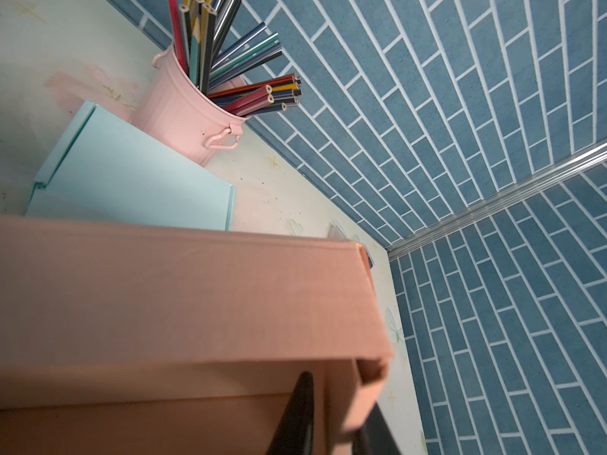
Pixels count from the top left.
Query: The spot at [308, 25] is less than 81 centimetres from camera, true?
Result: Yes
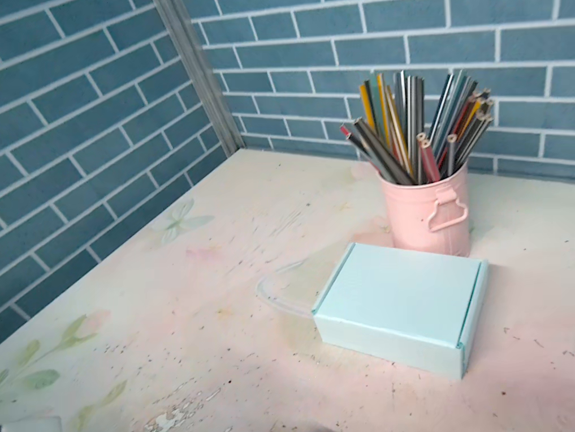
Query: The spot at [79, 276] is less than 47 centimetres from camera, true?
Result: No
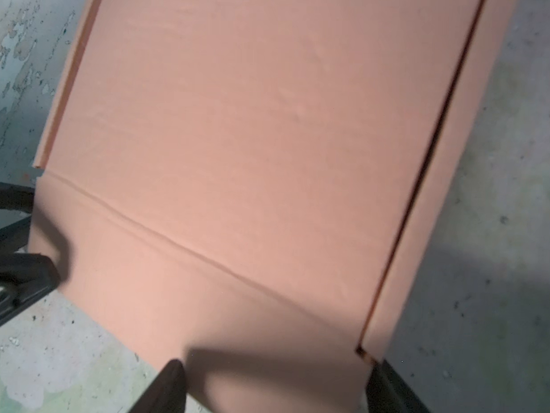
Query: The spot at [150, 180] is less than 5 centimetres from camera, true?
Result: No
